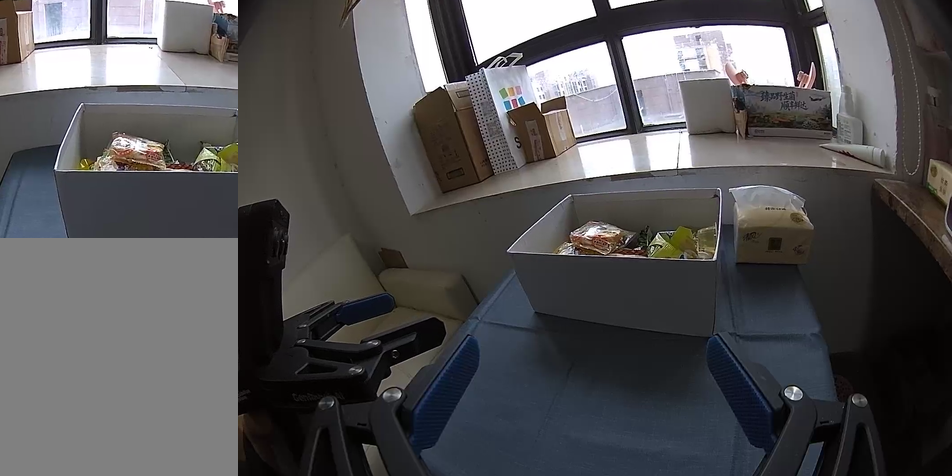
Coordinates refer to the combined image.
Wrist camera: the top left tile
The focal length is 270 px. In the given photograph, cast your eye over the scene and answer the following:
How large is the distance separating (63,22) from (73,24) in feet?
0.124

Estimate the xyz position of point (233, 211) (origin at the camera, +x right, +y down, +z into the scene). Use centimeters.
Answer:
(14.7, 11.4, 31.5)

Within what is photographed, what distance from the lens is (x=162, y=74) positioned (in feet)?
2.080

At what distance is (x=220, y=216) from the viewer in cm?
32.0

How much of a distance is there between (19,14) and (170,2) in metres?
0.465

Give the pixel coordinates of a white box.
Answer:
(168, 206)

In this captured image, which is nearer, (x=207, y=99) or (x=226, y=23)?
(x=207, y=99)

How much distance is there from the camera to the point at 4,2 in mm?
719

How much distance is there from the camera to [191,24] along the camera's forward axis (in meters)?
0.856

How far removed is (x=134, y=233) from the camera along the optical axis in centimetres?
33.6

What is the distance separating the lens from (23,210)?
15.98 inches

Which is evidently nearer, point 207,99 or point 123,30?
point 207,99

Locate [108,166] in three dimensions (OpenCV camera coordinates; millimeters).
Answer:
(-14, 63, 364)

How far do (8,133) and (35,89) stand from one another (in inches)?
4.46

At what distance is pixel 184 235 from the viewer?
0.336 metres

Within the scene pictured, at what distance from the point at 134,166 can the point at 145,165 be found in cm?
1.6

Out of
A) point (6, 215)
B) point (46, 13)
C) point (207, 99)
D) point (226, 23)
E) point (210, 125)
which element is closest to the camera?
point (6, 215)

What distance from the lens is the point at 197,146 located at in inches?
19.73
